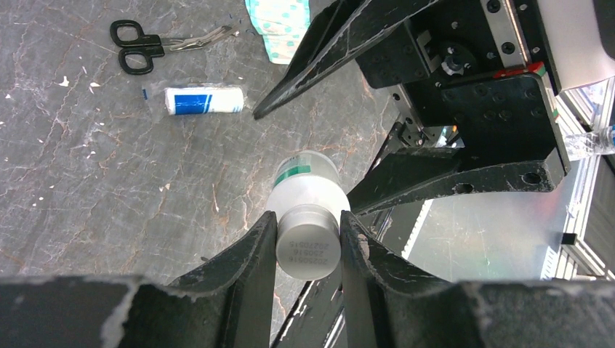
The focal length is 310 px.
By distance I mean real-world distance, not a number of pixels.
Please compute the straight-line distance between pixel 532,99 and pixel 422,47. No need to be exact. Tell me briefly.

I'd say 2 inches.

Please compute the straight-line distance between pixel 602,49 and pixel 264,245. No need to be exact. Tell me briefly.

I'd say 6 inches.

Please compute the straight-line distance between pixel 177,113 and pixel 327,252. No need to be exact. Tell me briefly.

I'd say 11 inches.

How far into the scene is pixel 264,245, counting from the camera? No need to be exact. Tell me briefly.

It's 4 inches away.

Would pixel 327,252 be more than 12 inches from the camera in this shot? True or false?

false

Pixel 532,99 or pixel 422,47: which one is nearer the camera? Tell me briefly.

The closer one is pixel 532,99.

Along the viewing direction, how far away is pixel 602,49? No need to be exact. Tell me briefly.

The depth is 5 inches.

